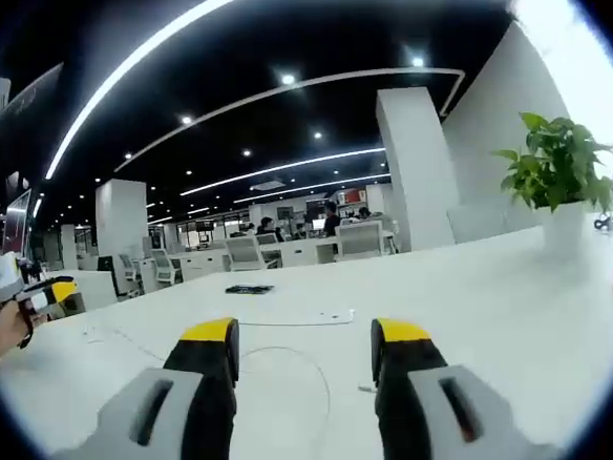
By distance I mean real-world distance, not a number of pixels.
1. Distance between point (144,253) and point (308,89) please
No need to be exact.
418 centimeters
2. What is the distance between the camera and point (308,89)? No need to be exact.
266 centimeters
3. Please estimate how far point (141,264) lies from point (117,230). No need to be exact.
126 centimeters
